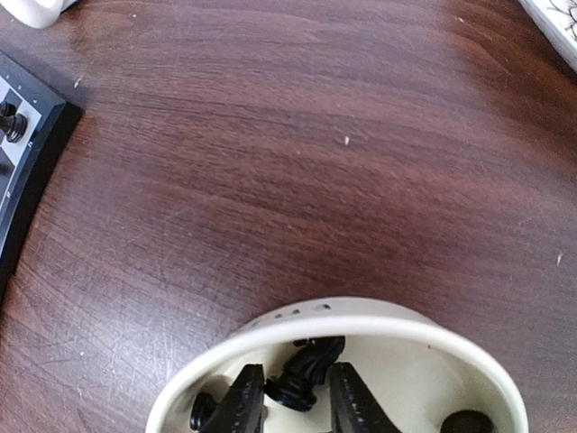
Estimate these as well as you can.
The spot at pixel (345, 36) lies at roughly 0.120 m from the camera.
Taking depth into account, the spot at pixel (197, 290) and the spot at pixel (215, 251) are 0.018 m apart.
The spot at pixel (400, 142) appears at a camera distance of 0.112 m.
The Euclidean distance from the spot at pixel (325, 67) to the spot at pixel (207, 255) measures 0.092 m.
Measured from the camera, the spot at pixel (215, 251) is 0.116 m away.
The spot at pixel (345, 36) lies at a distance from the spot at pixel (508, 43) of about 0.085 m.
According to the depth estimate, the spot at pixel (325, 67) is 0.119 m from the camera.
